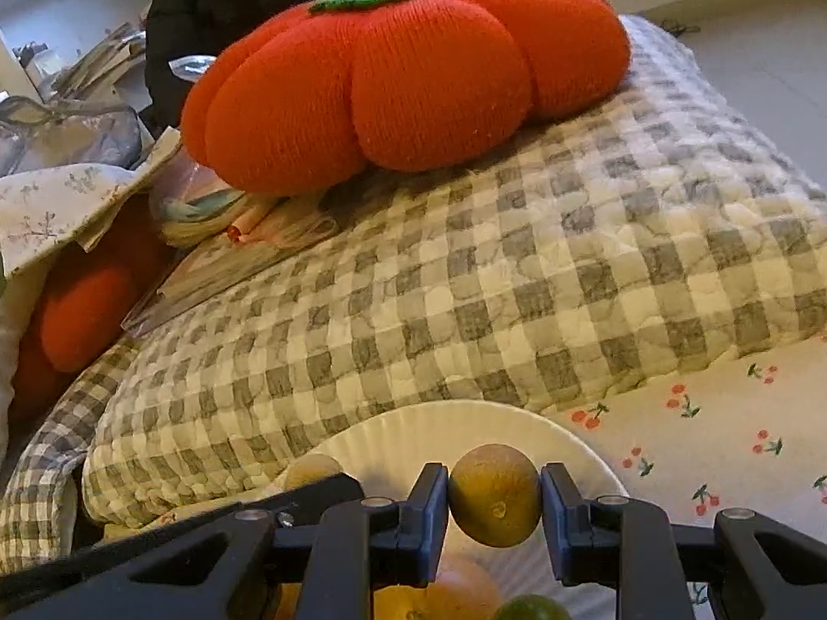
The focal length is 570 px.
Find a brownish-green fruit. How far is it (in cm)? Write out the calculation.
Pixel: (495, 489)
Opposite edges: (494, 444), (494, 547)
Apparent size = 547 - 444 = 103 px
Real size ≈ 2.6 cm
Depth = focal length * real size / apparent size = 570 * 2.6 / 103 = 14.4 cm
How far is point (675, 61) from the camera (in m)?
0.449
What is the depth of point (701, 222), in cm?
24.4
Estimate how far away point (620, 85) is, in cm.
38.2
